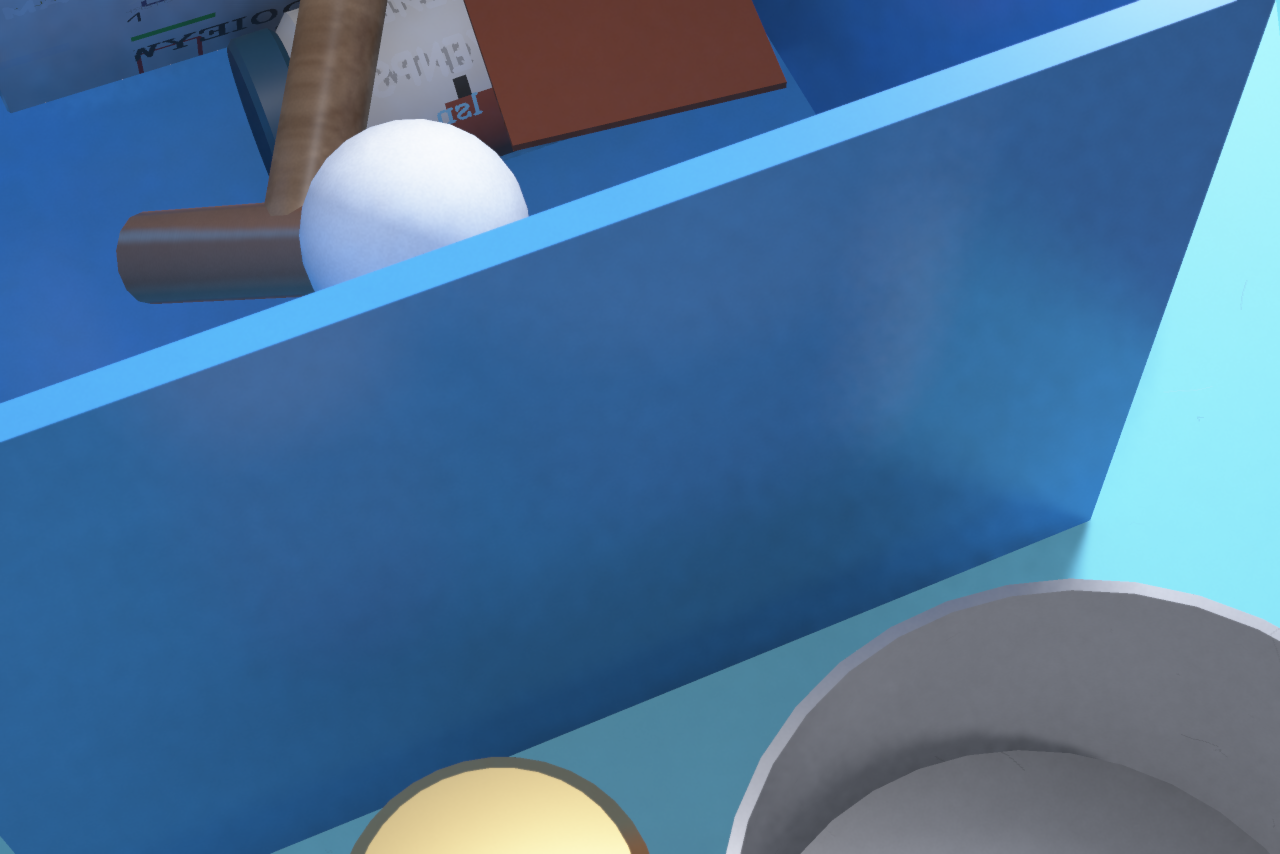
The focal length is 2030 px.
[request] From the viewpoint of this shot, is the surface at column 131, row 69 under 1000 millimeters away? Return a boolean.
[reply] True
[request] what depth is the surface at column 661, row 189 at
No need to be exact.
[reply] About 375 millimeters
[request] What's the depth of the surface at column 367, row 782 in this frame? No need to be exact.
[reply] About 528 millimeters
